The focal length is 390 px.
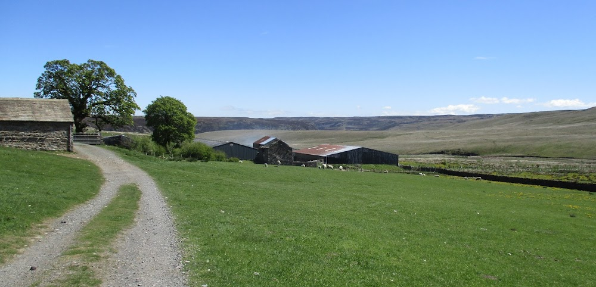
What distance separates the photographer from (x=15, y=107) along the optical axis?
36344 mm

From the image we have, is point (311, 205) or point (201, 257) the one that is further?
point (311, 205)

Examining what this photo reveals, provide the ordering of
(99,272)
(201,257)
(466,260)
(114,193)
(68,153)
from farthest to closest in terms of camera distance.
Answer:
1. (68,153)
2. (114,193)
3. (466,260)
4. (201,257)
5. (99,272)

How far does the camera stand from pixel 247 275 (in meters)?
10.2

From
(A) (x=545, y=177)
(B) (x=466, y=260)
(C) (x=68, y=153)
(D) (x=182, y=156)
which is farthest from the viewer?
(A) (x=545, y=177)

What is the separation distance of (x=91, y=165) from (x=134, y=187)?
9825mm

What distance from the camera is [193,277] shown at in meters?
9.73

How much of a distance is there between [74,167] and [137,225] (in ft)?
58.4

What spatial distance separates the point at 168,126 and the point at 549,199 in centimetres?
5423

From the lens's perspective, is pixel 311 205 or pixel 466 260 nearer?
pixel 466 260

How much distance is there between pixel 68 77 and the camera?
49.6 m

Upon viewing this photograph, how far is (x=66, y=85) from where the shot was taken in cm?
5003

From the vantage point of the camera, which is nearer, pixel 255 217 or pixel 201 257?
pixel 201 257

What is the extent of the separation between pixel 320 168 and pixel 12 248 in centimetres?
5383

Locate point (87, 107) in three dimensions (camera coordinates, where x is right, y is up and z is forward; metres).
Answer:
(-27.88, 4.77, 52.12)

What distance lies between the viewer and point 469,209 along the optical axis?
1101 inches

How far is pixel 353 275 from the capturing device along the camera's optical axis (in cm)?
1116

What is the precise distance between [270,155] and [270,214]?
1889 inches

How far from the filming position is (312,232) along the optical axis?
16016mm

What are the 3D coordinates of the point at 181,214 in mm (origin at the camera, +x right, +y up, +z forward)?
(-5205, -3181, 17594)

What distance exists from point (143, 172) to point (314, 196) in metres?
14.8

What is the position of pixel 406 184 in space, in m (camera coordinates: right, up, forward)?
(12.09, -4.63, 44.03)

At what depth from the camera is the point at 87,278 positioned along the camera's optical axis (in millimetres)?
9023
